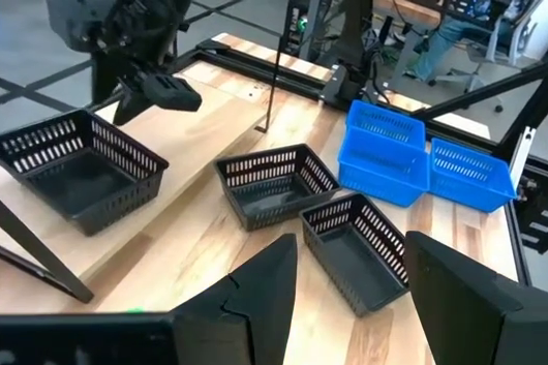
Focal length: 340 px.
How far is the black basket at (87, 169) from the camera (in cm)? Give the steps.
Real size ≈ 15.9 cm
Edges: (33, 124), (138, 207)
Size in pixels = √((138 - 33)² + (207 - 124)²) = 134 px
Distance from the camera = focal length · real size / size in pixels = 340 · 15.9 / 134 = 40.3 cm
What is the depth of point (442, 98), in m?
3.026
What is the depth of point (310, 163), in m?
0.541
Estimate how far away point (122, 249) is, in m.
0.397
